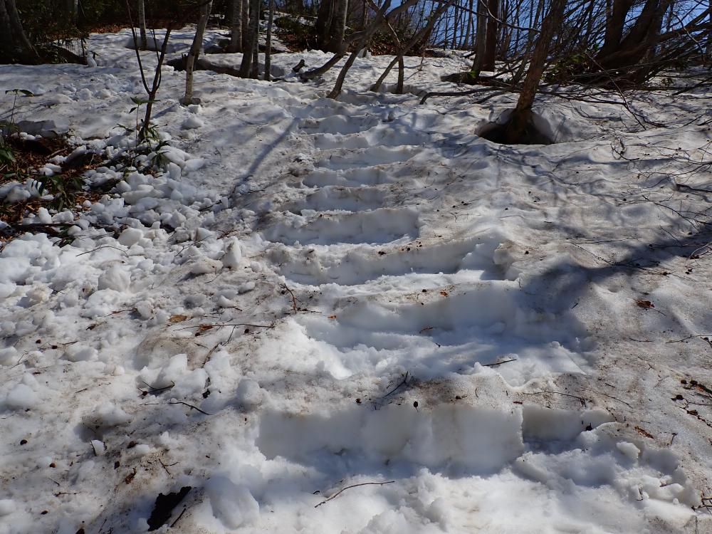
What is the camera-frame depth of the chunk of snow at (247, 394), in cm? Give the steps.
Edges: (249, 378), (249, 410)
Real size across the line of sight: about 13.9 cm
Size in pixels = 410 - 378 = 32 px
Focal length: about 440 px
Distance from the camera = focal length * real size / size in pixels = 440 * 13.9 / 32 = 191.1 cm
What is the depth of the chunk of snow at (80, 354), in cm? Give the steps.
Edges: (64, 353), (96, 353)
Real size across the line of sight: about 16.1 cm
Size in pixels = 96 - 64 = 32 px
Distance from the camera = focal length * real size / size in pixels = 440 * 16.1 / 32 = 221.4 cm
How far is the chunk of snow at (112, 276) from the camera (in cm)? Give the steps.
Edges: (98, 279), (130, 279)
Real size across the line of sight: about 20.0 cm
Size in pixels = 130 - 98 = 32 px
Distance from the camera = focal length * real size / size in pixels = 440 * 20.0 / 32 = 275.0 cm
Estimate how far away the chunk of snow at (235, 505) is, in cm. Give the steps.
Edges: (213, 476), (247, 525)
Real size across the line of sight: about 20.3 cm
Size in pixels = sqrt((247 - 213)^2 + (525 - 476)^2) = 60 px
Distance from the camera = focal length * real size / size in pixels = 440 * 20.3 / 60 = 148.9 cm
